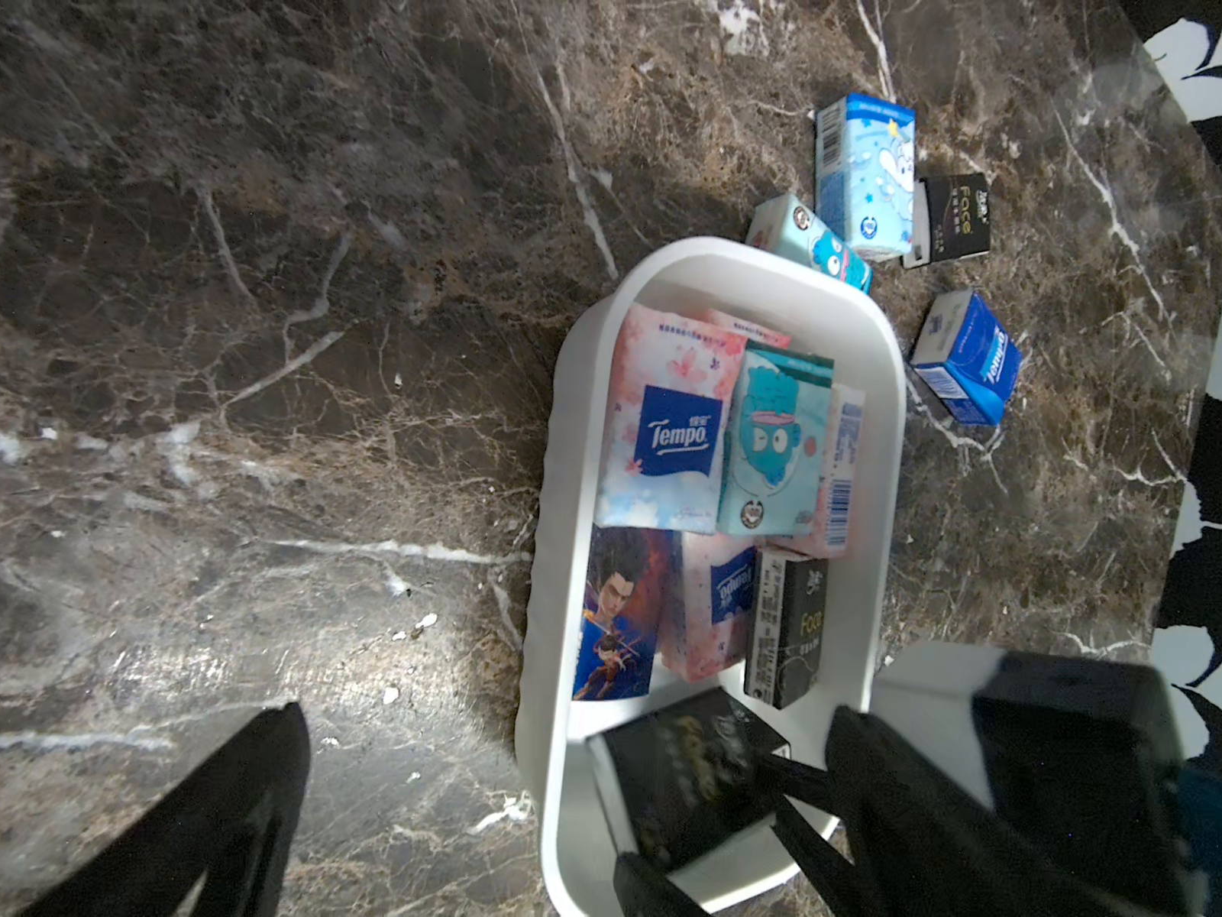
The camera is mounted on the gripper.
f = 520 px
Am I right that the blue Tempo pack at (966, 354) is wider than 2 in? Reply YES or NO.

YES

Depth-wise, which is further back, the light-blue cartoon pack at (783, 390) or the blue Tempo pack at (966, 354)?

blue Tempo pack

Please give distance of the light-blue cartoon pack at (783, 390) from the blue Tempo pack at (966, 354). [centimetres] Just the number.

19.8

